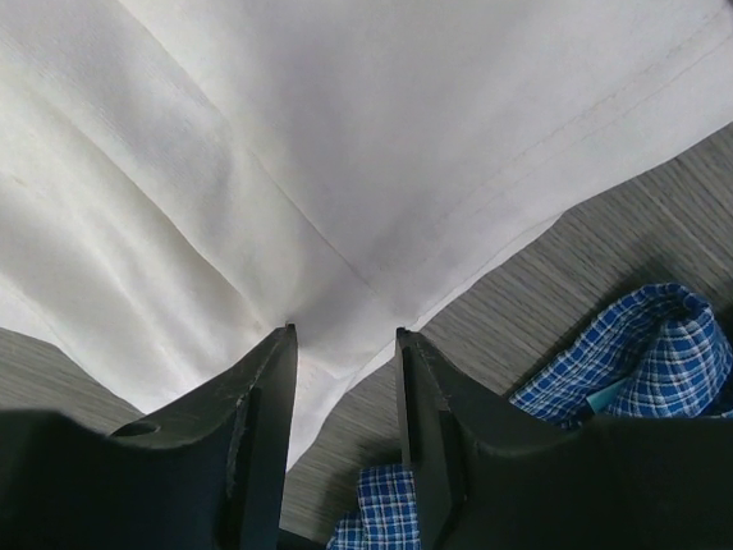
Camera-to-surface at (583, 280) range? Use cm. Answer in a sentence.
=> The distance between the camera and the surface at (583, 280) comes out to 17.9 centimetres.
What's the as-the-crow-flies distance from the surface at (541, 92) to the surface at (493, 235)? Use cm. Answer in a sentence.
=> The direct distance between the surface at (541, 92) and the surface at (493, 235) works out to 4.2 centimetres.
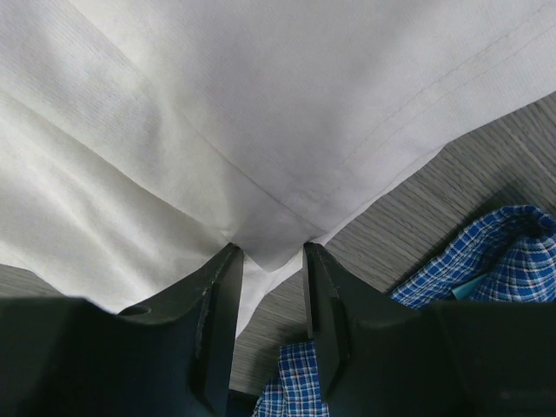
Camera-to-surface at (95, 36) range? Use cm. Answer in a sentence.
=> The distance between the camera and the surface at (95, 36) comes out to 9.2 centimetres.
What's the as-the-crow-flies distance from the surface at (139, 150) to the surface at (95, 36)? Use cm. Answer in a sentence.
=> The direct distance between the surface at (139, 150) and the surface at (95, 36) works out to 3.4 centimetres.
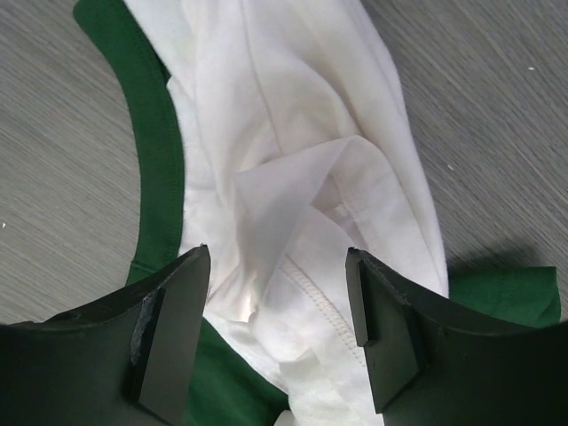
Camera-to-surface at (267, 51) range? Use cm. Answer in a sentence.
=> The distance between the camera and the surface at (267, 51) comes out to 14.1 centimetres.
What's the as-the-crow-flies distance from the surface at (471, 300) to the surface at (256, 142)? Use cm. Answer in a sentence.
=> The direct distance between the surface at (471, 300) and the surface at (256, 142) works out to 15.6 centimetres.
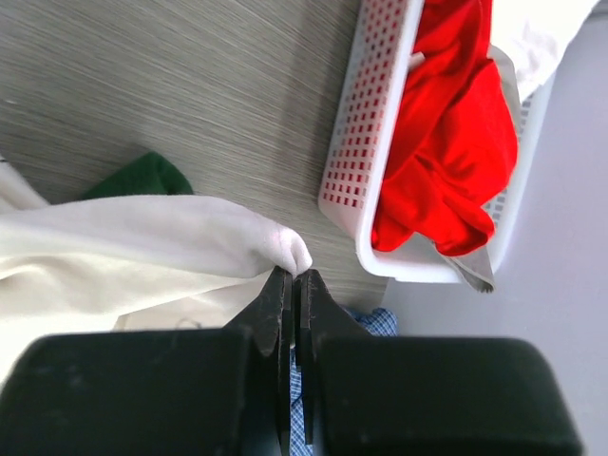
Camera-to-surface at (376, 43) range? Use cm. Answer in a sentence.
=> The distance between the camera and the surface at (376, 43) comes out to 31.2 centimetres.
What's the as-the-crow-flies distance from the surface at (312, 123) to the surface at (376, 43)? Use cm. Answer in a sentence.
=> The direct distance between the surface at (312, 123) and the surface at (376, 43) works out to 9.1 centimetres.
